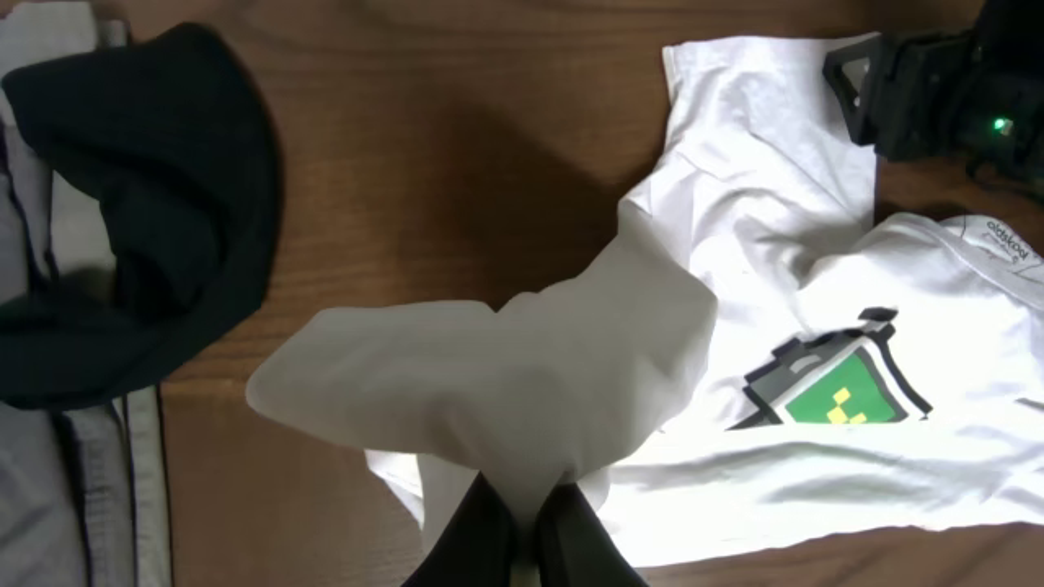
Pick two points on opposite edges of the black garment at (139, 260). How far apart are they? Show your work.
Physical size ≈ 21.4 cm
Endpoints: (138, 388), (143, 44)
Size in the image = sqrt((143 - 138)^2 + (388 - 44)^2) = 344 px
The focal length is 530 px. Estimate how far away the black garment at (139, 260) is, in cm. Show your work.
Distance from the camera = focal length * physical size / size in the image = 530 * 21.4 / 344 = 33.0 cm
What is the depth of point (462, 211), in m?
0.353
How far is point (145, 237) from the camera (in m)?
0.312
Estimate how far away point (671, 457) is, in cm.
33.9
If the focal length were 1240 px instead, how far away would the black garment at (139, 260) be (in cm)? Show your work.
Distance from the camera = focal length * physical size / size in the image = 1240 * 21.4 / 344 = 77.1 cm
